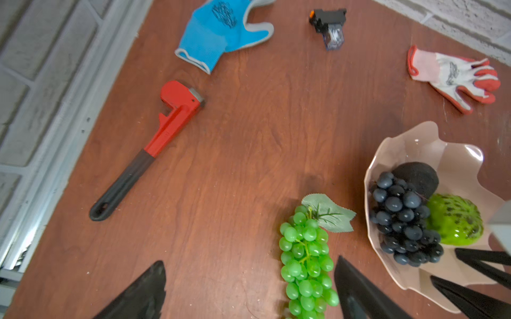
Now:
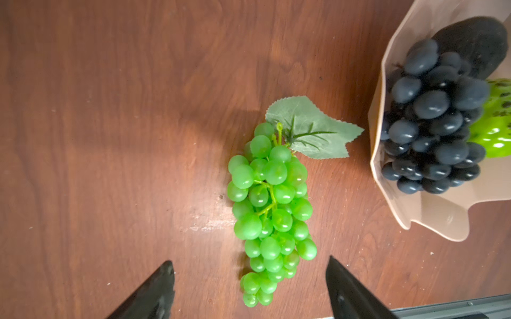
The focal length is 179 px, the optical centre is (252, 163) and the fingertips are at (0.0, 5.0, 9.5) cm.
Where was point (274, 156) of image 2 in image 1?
[308, 224]
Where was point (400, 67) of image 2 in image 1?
[376, 183]
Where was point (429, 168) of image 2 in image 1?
[405, 243]
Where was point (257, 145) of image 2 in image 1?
[297, 217]
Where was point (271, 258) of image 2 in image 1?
[307, 295]
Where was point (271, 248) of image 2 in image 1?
[307, 287]
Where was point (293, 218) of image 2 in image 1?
[321, 269]
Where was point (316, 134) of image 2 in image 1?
[332, 214]
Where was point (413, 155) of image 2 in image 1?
[396, 234]
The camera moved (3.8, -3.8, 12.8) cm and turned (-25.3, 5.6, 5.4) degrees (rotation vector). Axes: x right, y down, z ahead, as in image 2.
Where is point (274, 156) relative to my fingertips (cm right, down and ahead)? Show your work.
In image 1: (308, 224)
Lens distortion: small, but non-square pixels can throw off triangulation
Estimated depth ≈ 14.7 cm
Right of the camera = (x − centre x) × depth ÷ focal length = (274 − 252) × 14.7 ÷ 179 = 1.8 cm
Down from the camera = (y − centre y) × depth ÷ focal length = (156 − 163) × 14.7 ÷ 179 = -0.6 cm
Offset = (right, down, depth) − fingertips = (1.8, -0.6, 14.7) − (0.0, 5.0, 9.5) = (1.8, -5.6, 5.2) cm
Is that point where the fingertips would close? no
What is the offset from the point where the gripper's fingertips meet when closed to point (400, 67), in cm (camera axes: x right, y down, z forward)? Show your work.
In image 1: (376, 183)
Lens distortion: small
Corrected for the turn = (376, 183) rotated by (25.3, -5.6, -5.4) degrees = (356, 92)
Shift in x = 356 − 400 = -44 px
Pixels from centre = 356 − 252 = 104 px
Depth = (focal length × move right − pixels from centre × move ahead) ÷ shift = (179 × 3.8 − 104 × 12.8) ÷ (-44) = (680.2 − 1331.2) ÷ (-44) = -651 ÷ (-44) = 14.8 cm
Right of the camera ≈ 12.3 cm
Down from the camera ≈ -7.5 cm
Offset = (right, down, depth) − fingertips = (12.3, -7.5, 14.8) − (0.0, 5.0, 9.5) = (12.3, -12.5, 5.3) cm
Is that point where the fingertips would close? no
